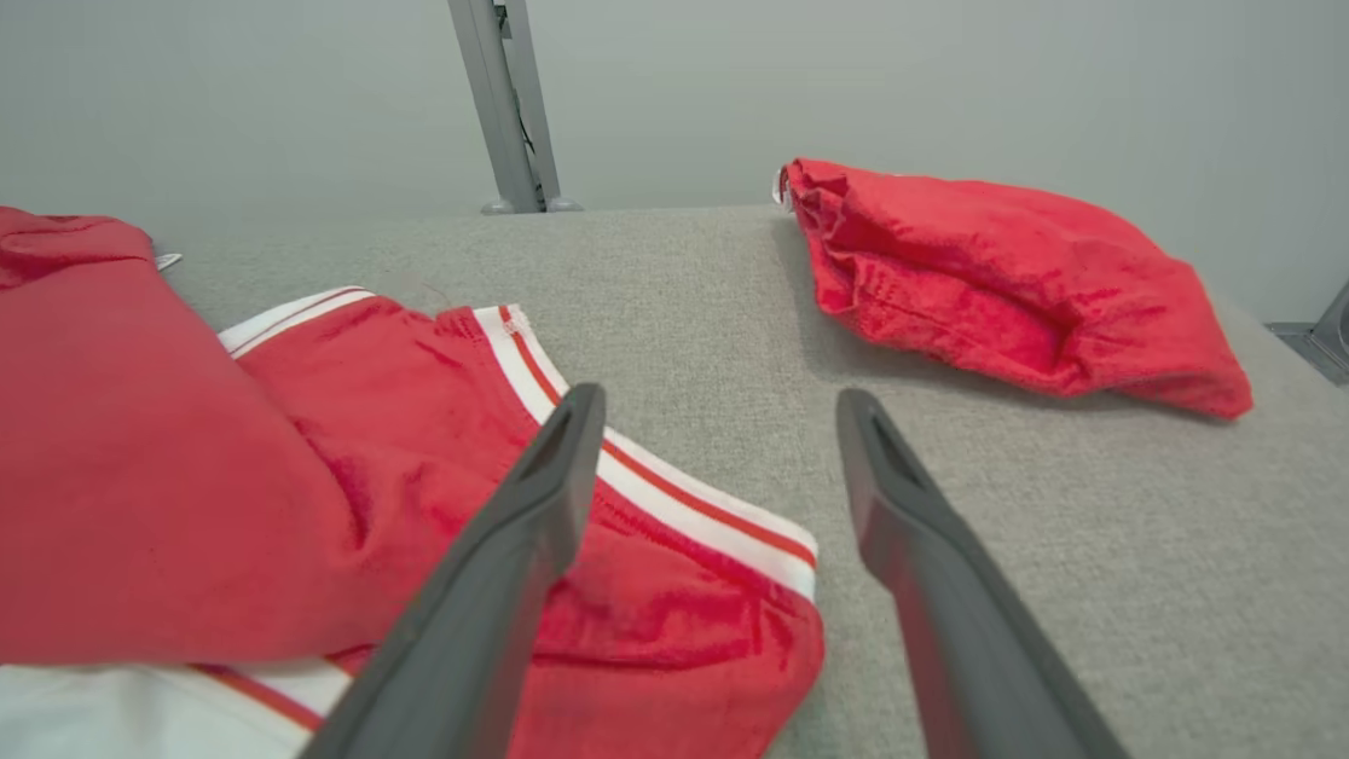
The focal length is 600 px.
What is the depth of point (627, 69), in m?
0.55
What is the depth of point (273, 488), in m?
0.14
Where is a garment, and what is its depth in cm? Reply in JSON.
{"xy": [996, 277], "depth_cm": 20.8}
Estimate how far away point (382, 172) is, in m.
0.60
